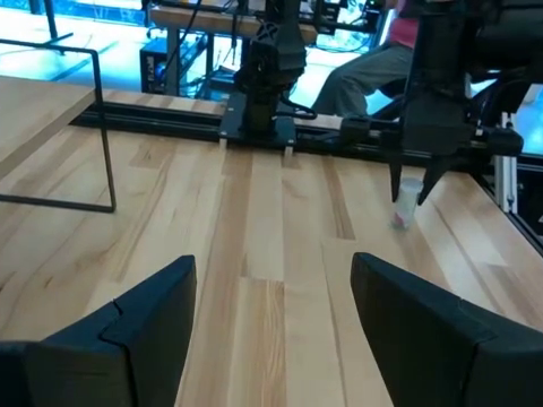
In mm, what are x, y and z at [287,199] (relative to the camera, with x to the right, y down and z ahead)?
(21, -5, 497)

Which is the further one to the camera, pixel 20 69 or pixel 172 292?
pixel 20 69

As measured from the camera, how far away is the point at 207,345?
29.8 cm

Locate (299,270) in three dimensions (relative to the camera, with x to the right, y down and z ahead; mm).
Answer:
(28, 71, 387)

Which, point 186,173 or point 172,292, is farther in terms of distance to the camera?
point 186,173

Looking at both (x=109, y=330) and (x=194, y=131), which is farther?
(x=194, y=131)

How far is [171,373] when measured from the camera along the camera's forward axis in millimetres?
80

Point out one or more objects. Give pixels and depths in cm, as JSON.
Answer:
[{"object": "small pale medicine bottle", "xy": [403, 215], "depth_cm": 47.3}]

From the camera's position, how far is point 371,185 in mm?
563

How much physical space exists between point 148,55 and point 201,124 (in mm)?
2064

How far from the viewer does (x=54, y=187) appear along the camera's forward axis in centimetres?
44.3

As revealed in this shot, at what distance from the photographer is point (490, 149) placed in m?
0.403

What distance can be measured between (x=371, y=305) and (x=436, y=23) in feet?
1.142

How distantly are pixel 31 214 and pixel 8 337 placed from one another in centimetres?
16.9

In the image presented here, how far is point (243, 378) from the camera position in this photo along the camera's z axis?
280 millimetres

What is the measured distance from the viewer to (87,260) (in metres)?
0.352

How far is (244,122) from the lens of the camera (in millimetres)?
608

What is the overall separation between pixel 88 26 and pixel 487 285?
16.178 ft
